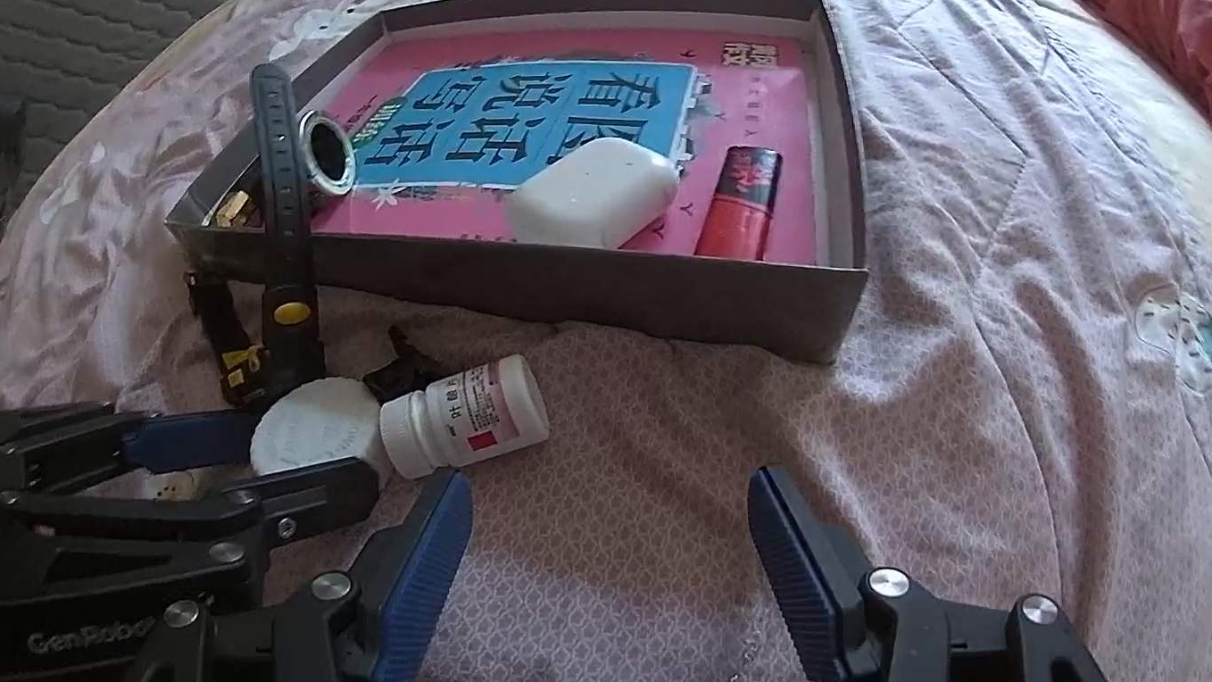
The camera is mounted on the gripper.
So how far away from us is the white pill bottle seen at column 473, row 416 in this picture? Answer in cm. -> 14.7 cm.
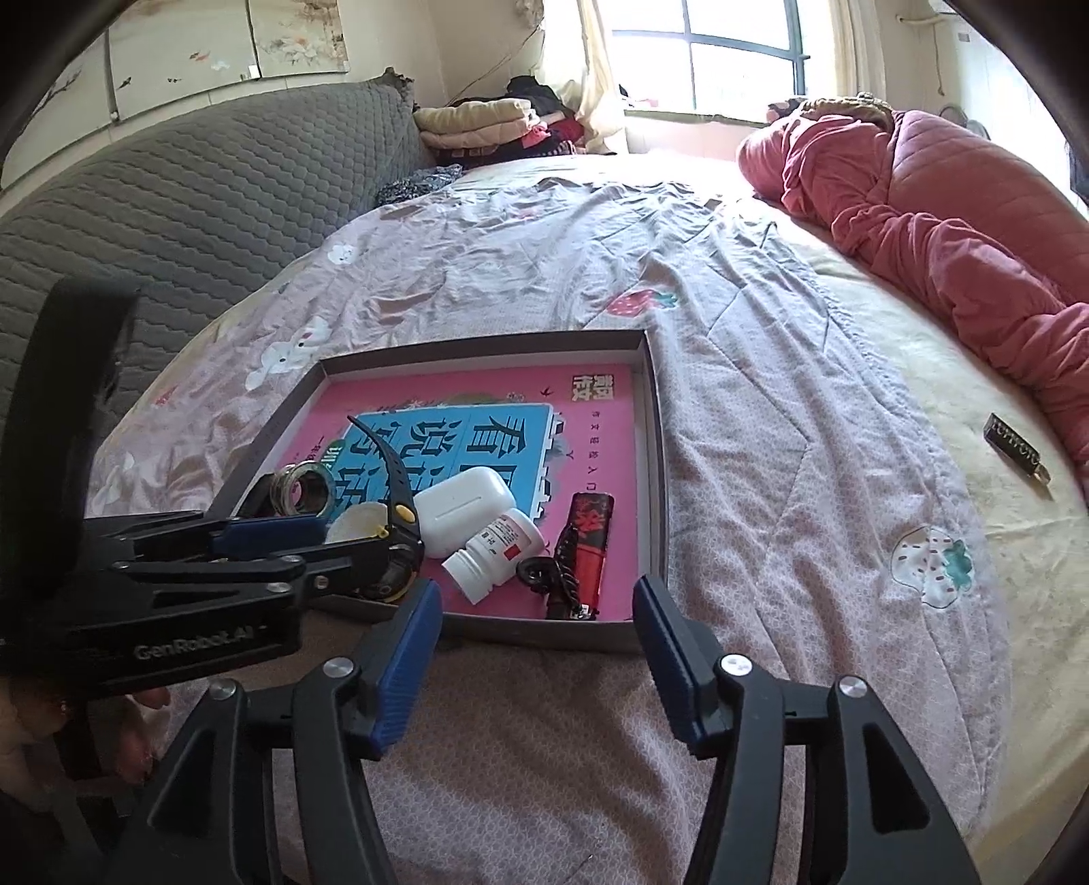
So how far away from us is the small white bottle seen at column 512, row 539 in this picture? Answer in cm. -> 19.4 cm.
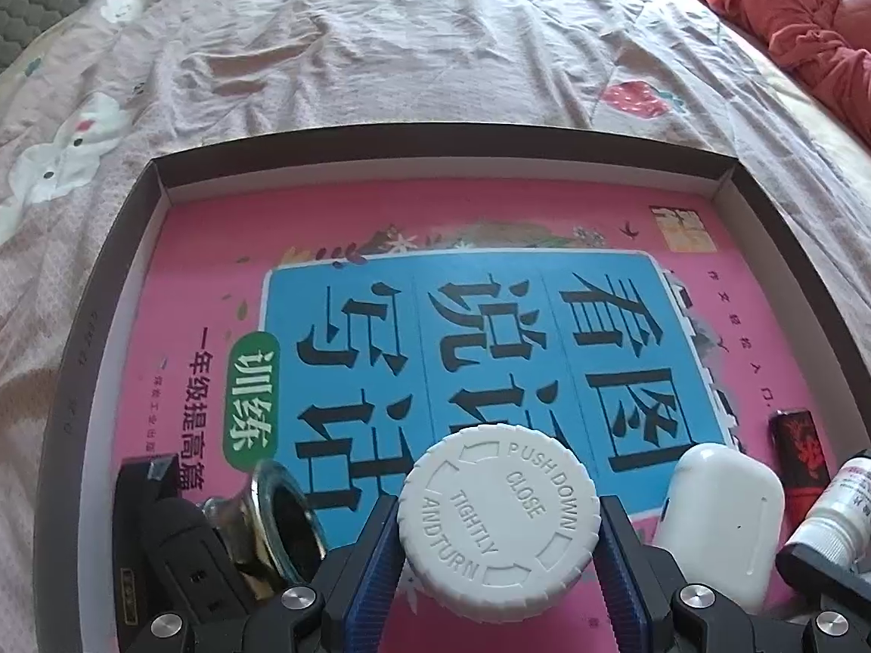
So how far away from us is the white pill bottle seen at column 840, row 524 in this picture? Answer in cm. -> 11.9 cm.
